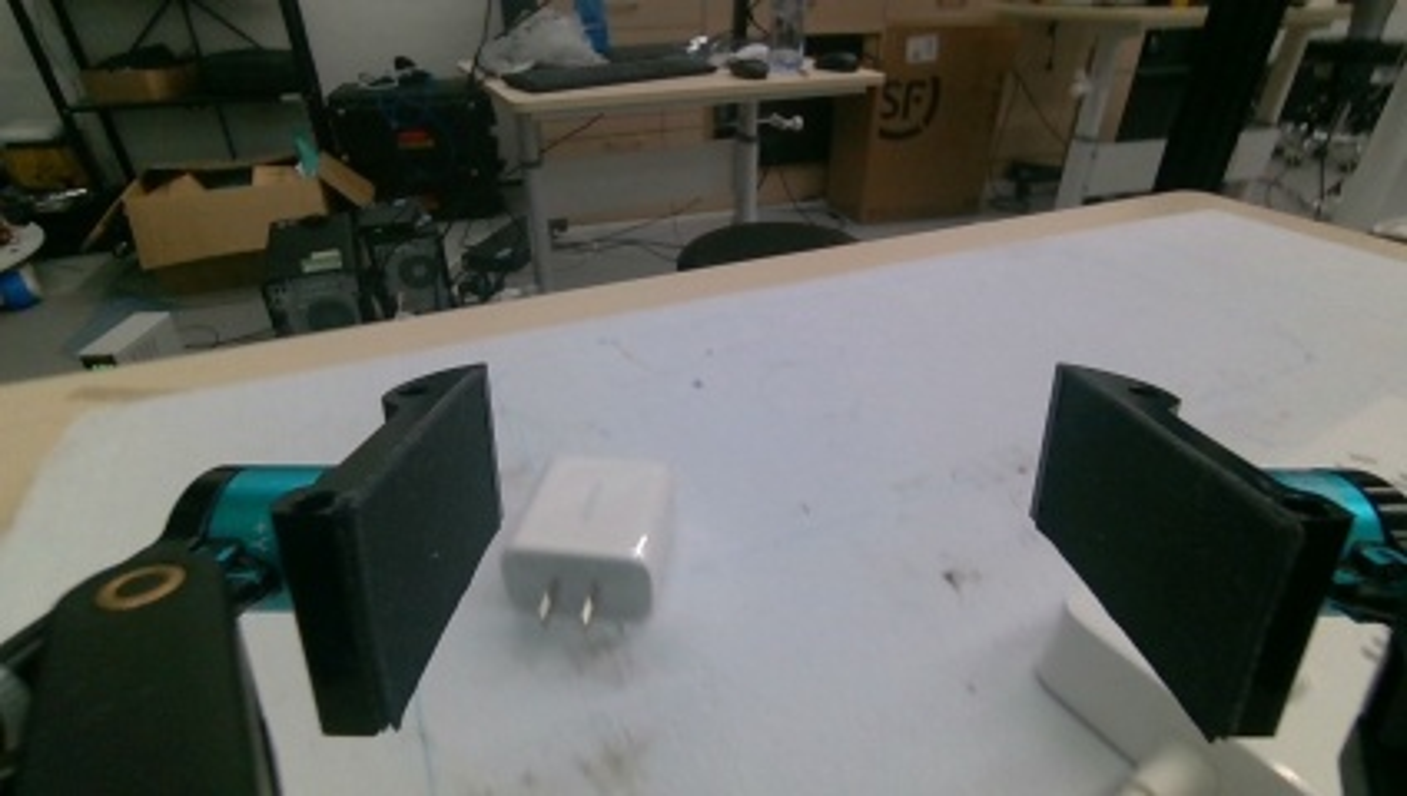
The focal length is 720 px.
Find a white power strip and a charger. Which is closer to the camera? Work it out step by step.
White power strip: at (1096, 674), depth ≈ 18.9 cm
Charger: at (582, 555), depth ≈ 21.3 cm
Depths: 18.9 < 21.3
Answer: white power strip
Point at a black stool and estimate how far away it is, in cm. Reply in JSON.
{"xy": [758, 240], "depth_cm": 120.7}
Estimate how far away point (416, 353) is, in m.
0.381
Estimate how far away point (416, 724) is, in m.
0.197
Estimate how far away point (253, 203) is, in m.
2.012
